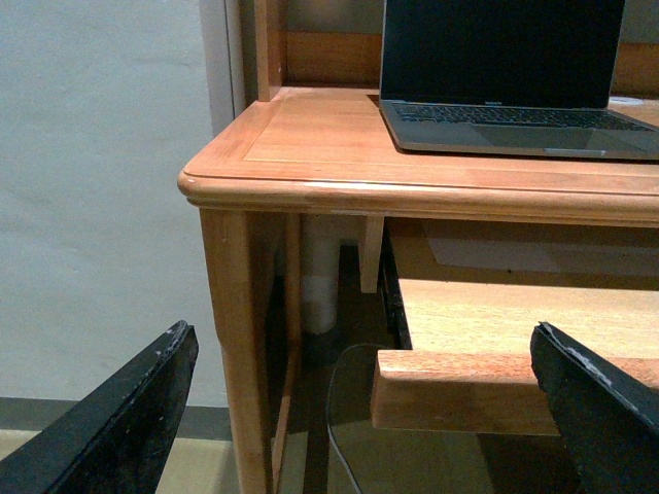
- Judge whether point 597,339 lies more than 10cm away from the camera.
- Yes.
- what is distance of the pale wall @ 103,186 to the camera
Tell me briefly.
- 61.1cm or so.
